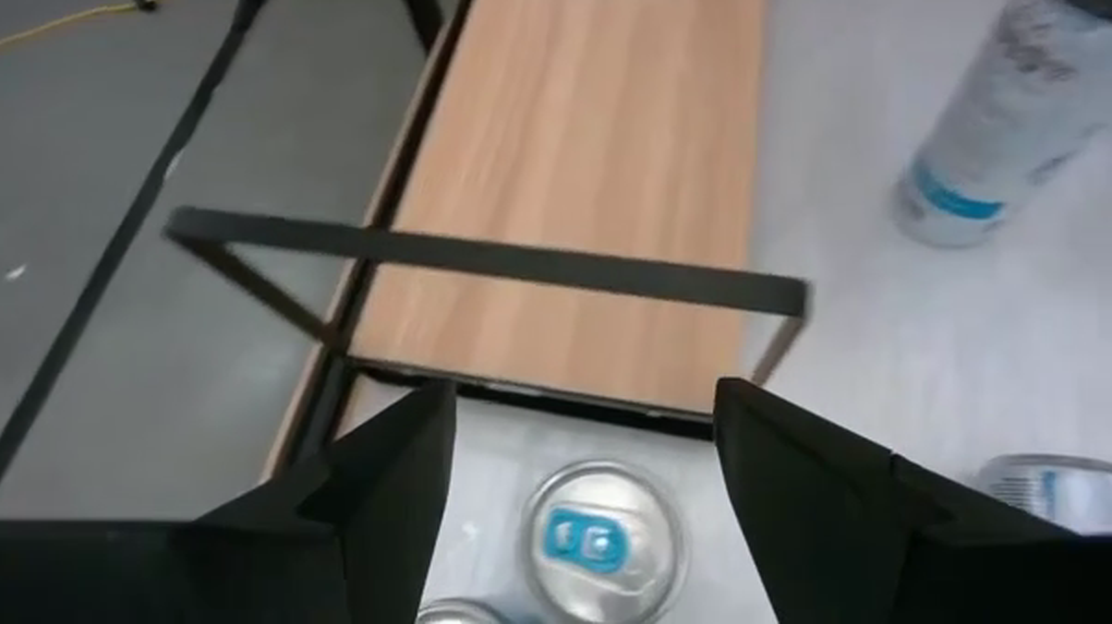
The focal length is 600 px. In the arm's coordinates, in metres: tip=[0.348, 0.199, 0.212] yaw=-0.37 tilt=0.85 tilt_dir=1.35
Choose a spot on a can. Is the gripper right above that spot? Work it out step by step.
Can: pixel (599, 536)
Where the gripper would land: (607, 485)
Error right in the picture ≈ -0.003 m
Error up in the picture ≈ -0.014 m
Picture right, in the arm's axes = (cos(yaw), sin(yaw)) = (cos(-0.37), sin(-0.37)) = (0.932, -0.362)
Picture up, in the arm's axes = (-sin(yaw), cos(yaw)) = (0.362, 0.932)
Move = error right × picture right + error up × picture up = -0.003 × (0.932, -0.362) + (-0.014) × (0.362, 0.932) = (-0.008, -0.012) m
Target = tip + move = (0.348, 0.199) + (-0.008, -0.012) = (0.340, 0.187) m
Length of the move = √((-0.008)² + (-0.012)²) = 0.014 m
Lined up (within 0.02 m)? 0.014 < 0.02, so yes
